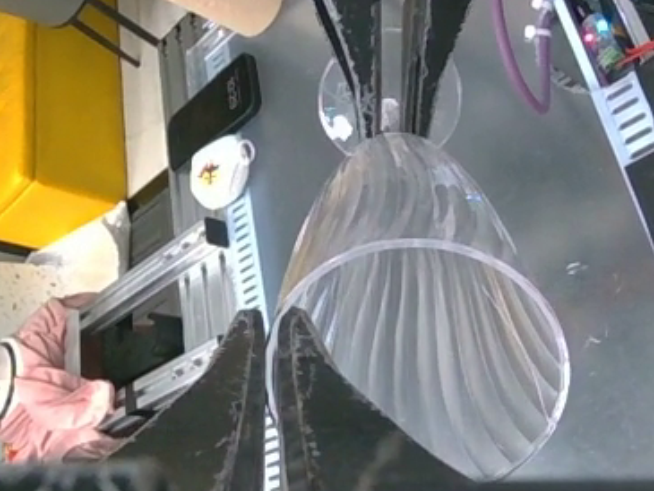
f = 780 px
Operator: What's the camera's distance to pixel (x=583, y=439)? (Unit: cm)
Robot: 47.8 cm
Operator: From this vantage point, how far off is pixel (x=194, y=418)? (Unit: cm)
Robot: 9.0 cm
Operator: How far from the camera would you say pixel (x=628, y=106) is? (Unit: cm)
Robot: 50.3 cm
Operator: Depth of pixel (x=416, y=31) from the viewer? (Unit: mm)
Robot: 250 mm
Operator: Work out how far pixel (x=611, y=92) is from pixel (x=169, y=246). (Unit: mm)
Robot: 468 mm
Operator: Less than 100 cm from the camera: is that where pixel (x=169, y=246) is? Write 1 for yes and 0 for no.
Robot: 1
